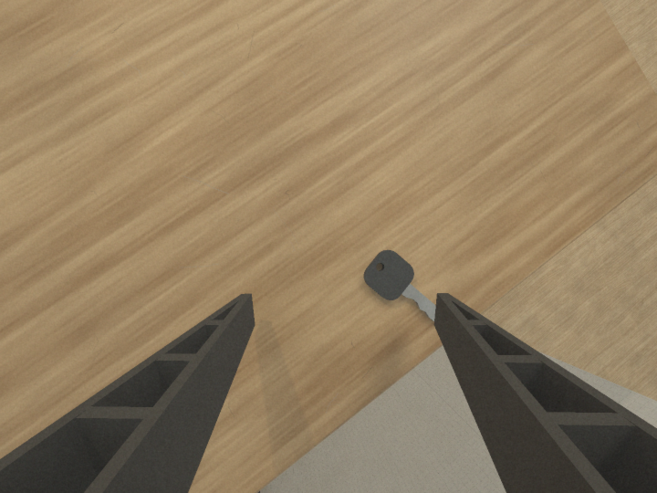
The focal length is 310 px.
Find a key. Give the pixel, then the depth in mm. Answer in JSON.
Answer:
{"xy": [396, 280], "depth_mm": 148}

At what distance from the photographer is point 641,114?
6.63 inches

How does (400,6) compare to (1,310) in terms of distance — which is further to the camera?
(400,6)

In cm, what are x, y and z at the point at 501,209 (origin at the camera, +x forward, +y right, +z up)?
(15.9, 8.7, 1.9)

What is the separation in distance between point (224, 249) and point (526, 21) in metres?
0.189

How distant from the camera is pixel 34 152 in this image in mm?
133

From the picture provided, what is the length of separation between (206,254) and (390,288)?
8.6 centimetres

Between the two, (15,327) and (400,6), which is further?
(400,6)

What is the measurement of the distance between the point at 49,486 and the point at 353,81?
16.7 cm

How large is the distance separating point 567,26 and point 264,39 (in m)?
0.155

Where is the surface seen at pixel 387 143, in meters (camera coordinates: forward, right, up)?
(0.152, 0.028, 0.049)

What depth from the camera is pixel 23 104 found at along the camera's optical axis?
13.3 centimetres

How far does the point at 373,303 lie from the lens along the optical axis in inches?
5.93

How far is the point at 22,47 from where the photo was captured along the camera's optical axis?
0.435 ft

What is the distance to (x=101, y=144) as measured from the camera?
0.447ft

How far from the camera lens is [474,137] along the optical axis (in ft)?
0.515

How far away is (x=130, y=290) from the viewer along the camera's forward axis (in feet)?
0.451
